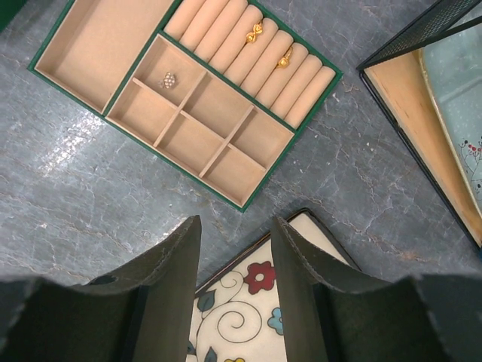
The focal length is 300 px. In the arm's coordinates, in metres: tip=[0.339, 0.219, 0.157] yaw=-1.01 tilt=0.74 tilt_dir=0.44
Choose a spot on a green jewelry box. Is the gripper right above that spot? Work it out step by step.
Green jewelry box: pixel (106, 54)
Spot straight below the gripper: (222, 184)
Error right in the picture ≈ -0.100 m
Error up in the picture ≈ 0.117 m
Picture right, in the arm's axes = (cos(yaw), sin(yaw)) = (cos(-1.01), sin(-1.01)) = (0.532, -0.847)
Picture up, in the arm's axes = (-sin(yaw), cos(yaw)) = (0.847, 0.532)
Move = error right * picture right + error up * picture up = -0.100 * (0.532, -0.847) + 0.117 * (0.847, 0.532) = (0.046, 0.147) m
New position = tip + move = (0.339, 0.219) + (0.046, 0.147) = (0.385, 0.366) m
Length of the move = sqrt(0.046^2 + 0.147^2) = 0.154 m
Lined up (within 0.02 m)? 0.154 >= 0.02, so no
